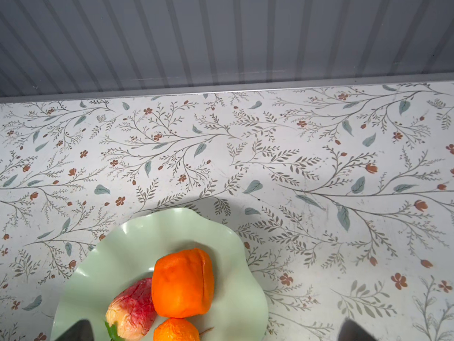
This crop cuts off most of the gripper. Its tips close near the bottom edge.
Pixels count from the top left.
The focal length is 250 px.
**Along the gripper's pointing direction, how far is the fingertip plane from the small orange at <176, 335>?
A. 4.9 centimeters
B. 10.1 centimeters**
B.

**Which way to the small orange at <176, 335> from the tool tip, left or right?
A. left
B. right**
A.

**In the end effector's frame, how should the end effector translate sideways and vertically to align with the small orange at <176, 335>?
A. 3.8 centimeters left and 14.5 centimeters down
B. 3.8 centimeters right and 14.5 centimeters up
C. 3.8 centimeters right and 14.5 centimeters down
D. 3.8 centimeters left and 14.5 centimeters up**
A.

